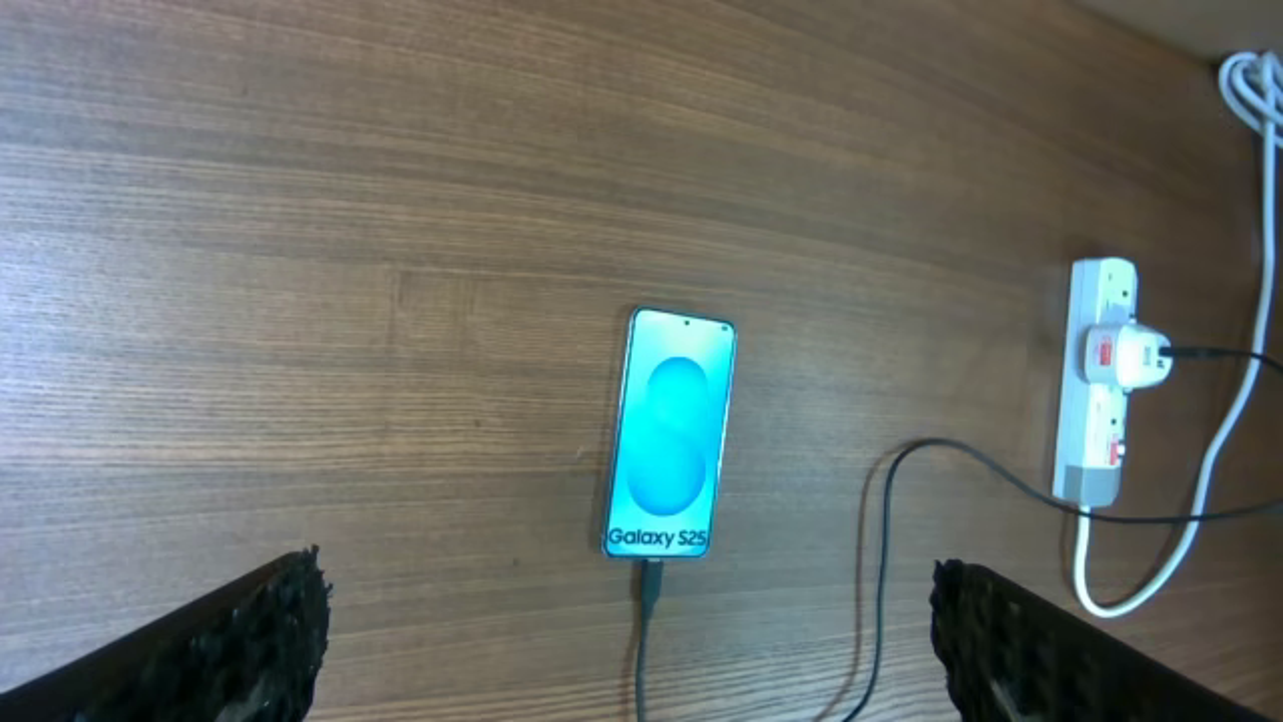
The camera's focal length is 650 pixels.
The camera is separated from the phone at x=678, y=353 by 39 centimeters.
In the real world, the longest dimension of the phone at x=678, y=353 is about 14 centimeters.
